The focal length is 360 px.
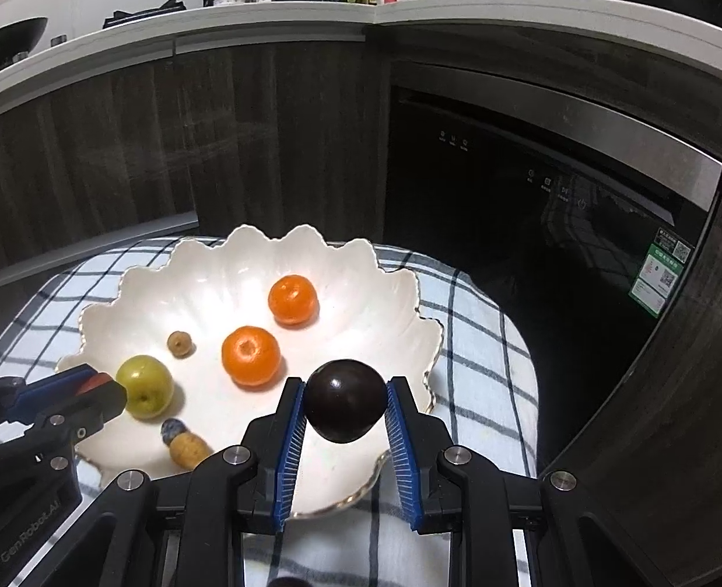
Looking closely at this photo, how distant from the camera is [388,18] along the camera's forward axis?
1.646 ft

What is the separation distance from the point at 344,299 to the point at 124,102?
528 millimetres

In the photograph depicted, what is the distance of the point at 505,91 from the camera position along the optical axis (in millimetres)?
386

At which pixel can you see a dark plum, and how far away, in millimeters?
(346, 399), 107 millimeters

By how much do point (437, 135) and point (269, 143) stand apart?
312 millimetres

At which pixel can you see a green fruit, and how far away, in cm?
[145,386], 21.6 cm

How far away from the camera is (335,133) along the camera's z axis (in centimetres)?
67.4

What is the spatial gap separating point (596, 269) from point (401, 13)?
0.495 metres

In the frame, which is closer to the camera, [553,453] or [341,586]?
[341,586]

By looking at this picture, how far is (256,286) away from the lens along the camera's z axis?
0.338 m

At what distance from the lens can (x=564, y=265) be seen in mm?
395

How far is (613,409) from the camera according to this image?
35.0cm

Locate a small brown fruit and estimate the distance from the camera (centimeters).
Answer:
[180,342], 27.9 centimeters

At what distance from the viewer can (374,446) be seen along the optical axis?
204mm

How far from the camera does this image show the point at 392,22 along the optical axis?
50.6cm

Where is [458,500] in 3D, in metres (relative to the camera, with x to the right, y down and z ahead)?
(0.022, 0.045, 0.068)

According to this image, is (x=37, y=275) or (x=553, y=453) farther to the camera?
(x=37, y=275)

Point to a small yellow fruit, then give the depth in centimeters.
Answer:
[189, 450], 19.8 centimeters

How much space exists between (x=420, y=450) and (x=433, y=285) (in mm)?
305

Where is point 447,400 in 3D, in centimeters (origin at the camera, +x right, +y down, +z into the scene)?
(6.8, 8.3, 26.7)

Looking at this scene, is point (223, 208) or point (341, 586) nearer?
point (341, 586)
